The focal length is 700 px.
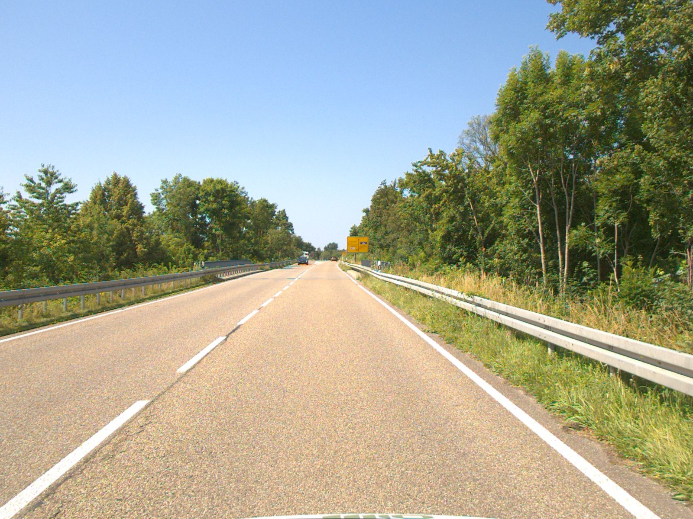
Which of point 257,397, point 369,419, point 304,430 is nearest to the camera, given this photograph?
point 304,430

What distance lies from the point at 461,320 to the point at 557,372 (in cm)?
495

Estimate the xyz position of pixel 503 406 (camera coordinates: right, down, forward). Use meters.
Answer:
(1.60, 1.44, 7.19)

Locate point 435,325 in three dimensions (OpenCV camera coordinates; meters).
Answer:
(1.84, 1.29, 14.40)

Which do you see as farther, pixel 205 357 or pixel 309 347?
pixel 309 347

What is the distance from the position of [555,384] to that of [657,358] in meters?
1.30

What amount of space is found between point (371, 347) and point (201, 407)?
4965 millimetres

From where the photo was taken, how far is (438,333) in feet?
44.8

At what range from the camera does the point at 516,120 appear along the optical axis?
2457 cm

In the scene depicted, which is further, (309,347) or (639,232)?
(639,232)

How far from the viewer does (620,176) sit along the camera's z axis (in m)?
21.7

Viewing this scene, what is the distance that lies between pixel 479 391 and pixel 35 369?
5813mm

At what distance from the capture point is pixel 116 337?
12954mm

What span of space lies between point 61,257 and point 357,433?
24980 mm

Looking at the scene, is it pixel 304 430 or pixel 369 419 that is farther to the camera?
pixel 369 419

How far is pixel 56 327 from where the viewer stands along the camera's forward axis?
14.7m

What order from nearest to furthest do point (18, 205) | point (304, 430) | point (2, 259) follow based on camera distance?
1. point (304, 430)
2. point (2, 259)
3. point (18, 205)

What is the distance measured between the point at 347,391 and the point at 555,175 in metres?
21.3

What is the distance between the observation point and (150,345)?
11824mm

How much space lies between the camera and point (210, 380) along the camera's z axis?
8.53 meters

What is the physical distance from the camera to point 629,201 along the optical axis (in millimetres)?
20542

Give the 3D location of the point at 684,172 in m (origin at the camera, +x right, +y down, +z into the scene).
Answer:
(6.65, -1.63, 13.79)

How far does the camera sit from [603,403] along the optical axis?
243 inches
